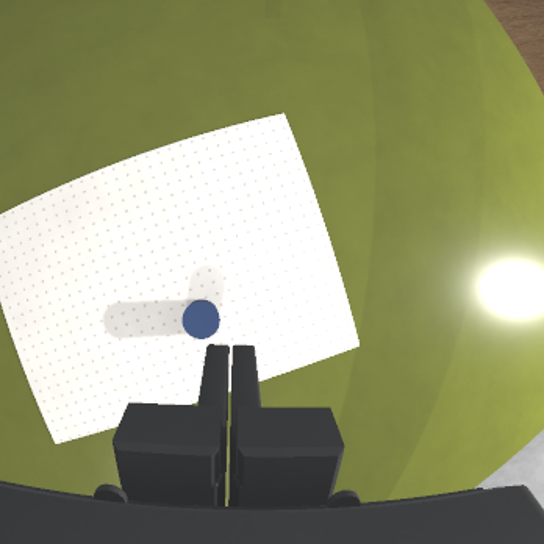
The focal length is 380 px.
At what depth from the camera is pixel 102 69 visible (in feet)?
1.377

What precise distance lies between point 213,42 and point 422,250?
383 mm

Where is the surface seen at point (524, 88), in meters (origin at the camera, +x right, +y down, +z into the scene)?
(0.447, -0.337, 0.531)

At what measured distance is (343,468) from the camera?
46.0cm

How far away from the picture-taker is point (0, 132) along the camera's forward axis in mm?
395

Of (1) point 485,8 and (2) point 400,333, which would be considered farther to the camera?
(1) point 485,8

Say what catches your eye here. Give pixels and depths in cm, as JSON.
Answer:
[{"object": "cylinder", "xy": [200, 319], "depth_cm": 38.7}]

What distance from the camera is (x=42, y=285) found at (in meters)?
0.401

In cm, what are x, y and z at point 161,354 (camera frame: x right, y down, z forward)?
(-12.7, 9.4, 42.3)

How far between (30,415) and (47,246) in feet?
0.712

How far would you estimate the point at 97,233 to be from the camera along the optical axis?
0.414 meters

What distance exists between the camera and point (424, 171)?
487 millimetres

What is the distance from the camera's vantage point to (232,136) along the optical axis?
0.443 m

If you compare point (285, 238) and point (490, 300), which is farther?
point (490, 300)

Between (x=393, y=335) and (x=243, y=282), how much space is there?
0.668 ft

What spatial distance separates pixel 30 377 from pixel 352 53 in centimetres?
60.3

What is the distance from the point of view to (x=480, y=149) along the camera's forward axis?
0.506 meters
